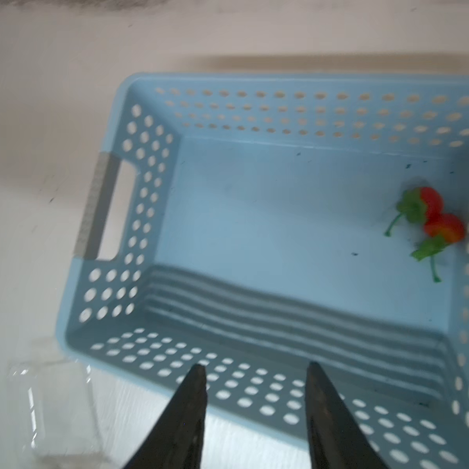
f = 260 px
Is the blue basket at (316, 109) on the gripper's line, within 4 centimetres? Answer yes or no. no
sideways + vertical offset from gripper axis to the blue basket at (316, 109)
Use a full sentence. The sideways and vertical offset from the gripper's axis to the blue basket at (316, 109) is 5.4 centimetres right and 7.6 centimetres up.
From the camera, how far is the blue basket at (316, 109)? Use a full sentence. The camera's distance to the blue basket at (316, 109) comes out to 20.9 centimetres.
